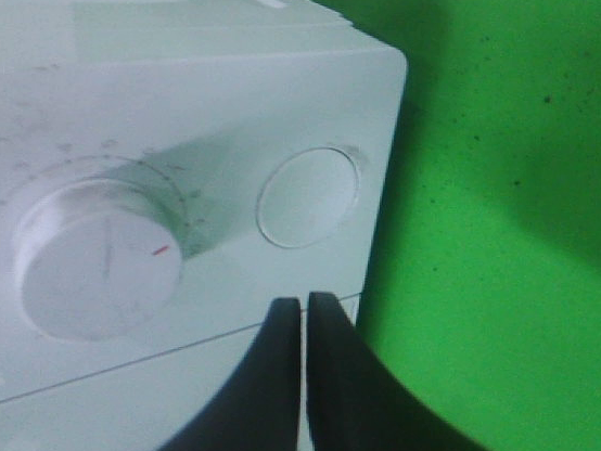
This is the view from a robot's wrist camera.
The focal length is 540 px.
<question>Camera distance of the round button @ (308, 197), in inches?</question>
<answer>6.4</answer>
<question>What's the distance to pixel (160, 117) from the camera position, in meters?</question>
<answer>0.129</answer>
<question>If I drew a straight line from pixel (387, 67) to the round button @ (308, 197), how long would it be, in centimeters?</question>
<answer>4.4</answer>
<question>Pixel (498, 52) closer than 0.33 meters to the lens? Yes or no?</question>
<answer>yes</answer>
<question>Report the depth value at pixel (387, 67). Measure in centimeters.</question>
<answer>15.3</answer>
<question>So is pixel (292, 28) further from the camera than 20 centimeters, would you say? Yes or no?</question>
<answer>no</answer>
